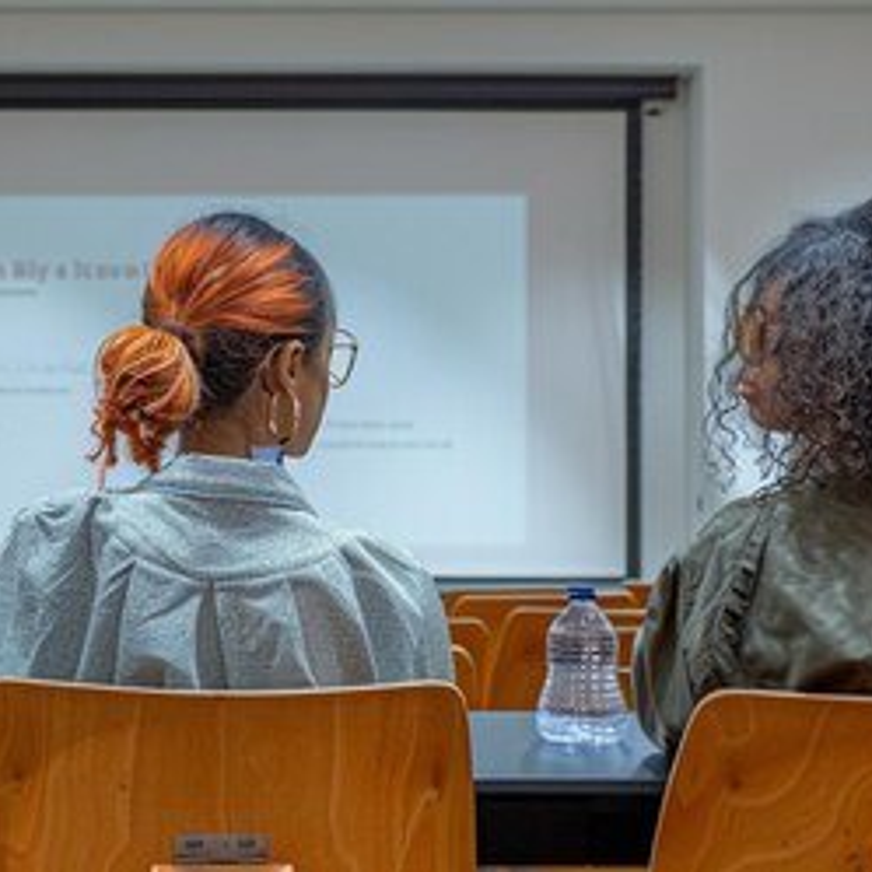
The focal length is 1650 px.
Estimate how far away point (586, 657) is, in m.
1.661
